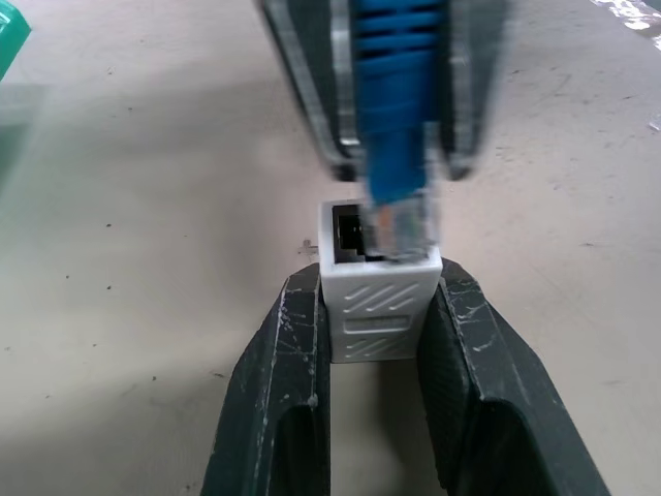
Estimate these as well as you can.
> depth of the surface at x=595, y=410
The camera is 3.3 in from the surface at x=595, y=410.
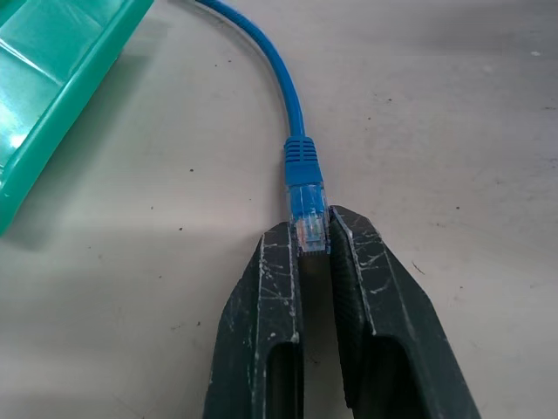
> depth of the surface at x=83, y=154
The camera is 4.7 in from the surface at x=83, y=154.
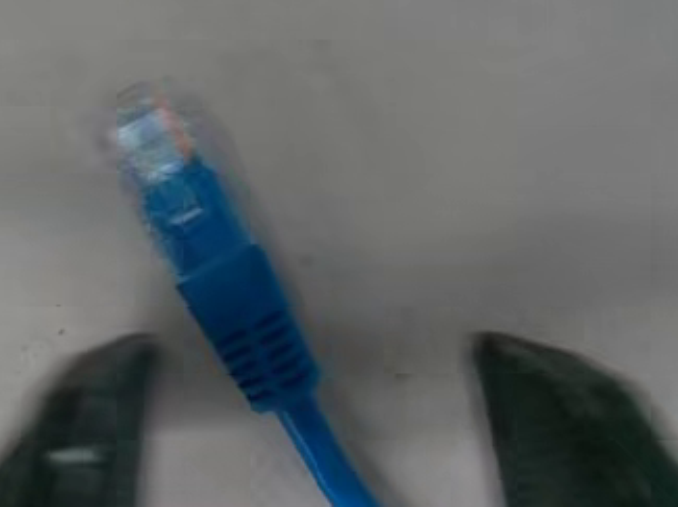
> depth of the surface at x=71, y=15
The camera is 3.7 in from the surface at x=71, y=15.
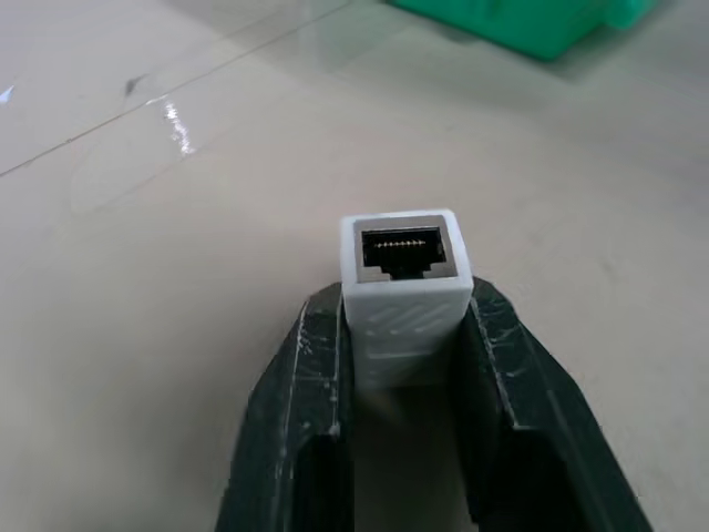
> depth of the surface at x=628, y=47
The camera is 6.9 in from the surface at x=628, y=47.
